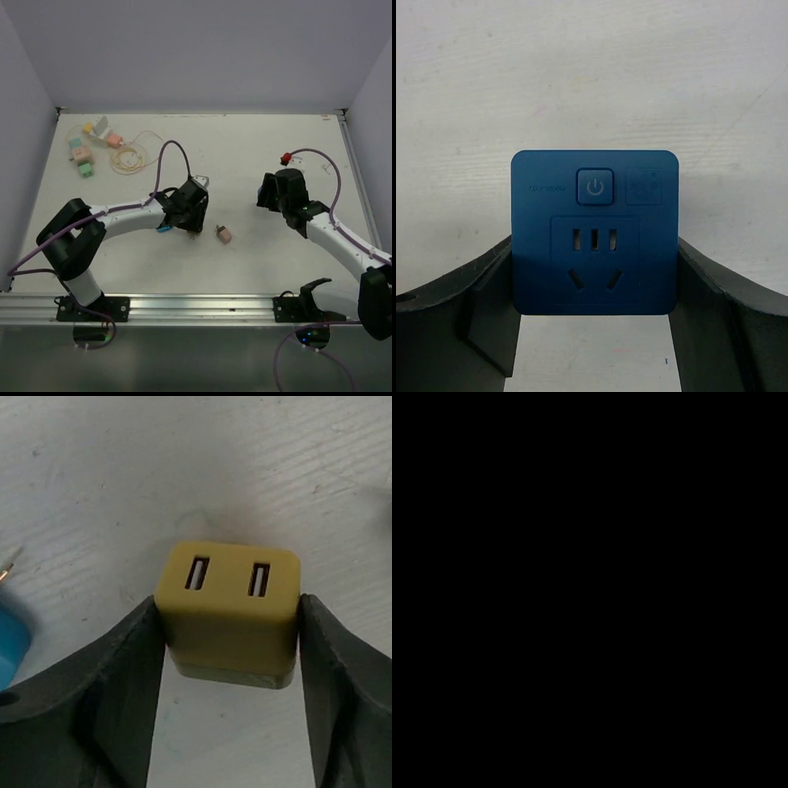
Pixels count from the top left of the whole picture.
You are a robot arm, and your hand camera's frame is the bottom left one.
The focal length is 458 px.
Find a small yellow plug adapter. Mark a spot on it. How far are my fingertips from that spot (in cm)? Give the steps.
Where the fingertips would meet: pixel (234, 600), depth ≈ 14.8 cm
Small yellow plug adapter: pixel (228, 592), depth ≈ 13.0 cm
Ahead = object depth - fingertip depth = 13.0 - 14.8 = -1.8 cm
Right of the fingertips ≈ -0.1 cm
Down from the fingertips ≈ -0.5 cm
Total distance = sqrt(ahead^2 + right^2 + down^2) = sqrt((-1.8)^2 + (-0.1)^2 + (-0.5)^2) = 1.9 cm
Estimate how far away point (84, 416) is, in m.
0.143
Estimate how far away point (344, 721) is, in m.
0.075
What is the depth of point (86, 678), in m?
0.083
